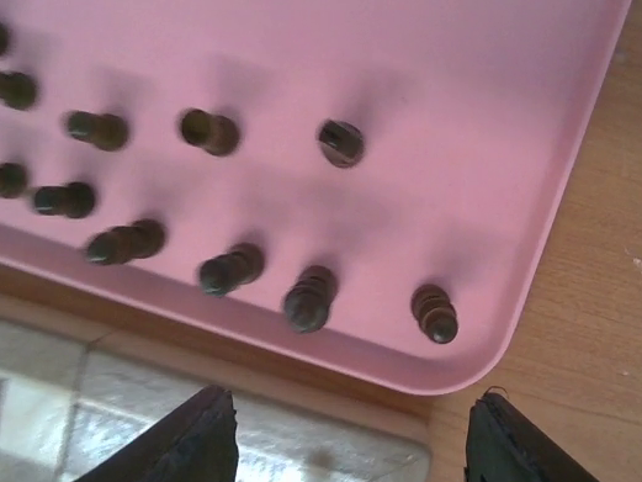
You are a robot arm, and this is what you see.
Tell me whether the hand should shift up or down, as the wrist camera sees it, to point at the pink tray @ 466,58. Tell me briefly.
Up, as the camera sees it.

For alignment with the pawn @ 118,245, what lateral step should the arm take? (Unit: meters) Tell me briefly.
About 0.085 metres left, I think.

how much further forward from fingertips to the pink tray @ 466,58
(Unit: meters) Tell me briefly.
About 0.135 metres along the axis.

How far forward until the jaws are level with the pawn @ 118,245? (Unit: meters) Answer in a sentence.
The pawn @ 118,245 is 0.082 metres ahead.

Do we move right or left to line up with the pink tray @ 466,58? Tell me briefly.
Right, no doubt.

